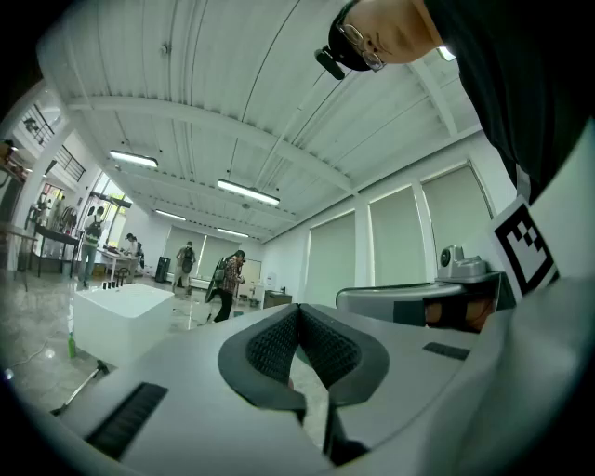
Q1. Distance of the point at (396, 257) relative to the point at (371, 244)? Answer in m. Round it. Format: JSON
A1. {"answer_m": 0.46}

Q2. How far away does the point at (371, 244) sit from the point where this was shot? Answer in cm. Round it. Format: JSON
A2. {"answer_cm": 212}

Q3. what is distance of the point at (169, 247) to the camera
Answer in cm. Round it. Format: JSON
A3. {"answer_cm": 430}

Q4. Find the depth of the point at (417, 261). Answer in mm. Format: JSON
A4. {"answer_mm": 1508}

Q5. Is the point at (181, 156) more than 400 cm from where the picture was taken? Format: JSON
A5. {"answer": false}

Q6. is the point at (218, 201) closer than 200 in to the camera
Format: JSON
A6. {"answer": true}

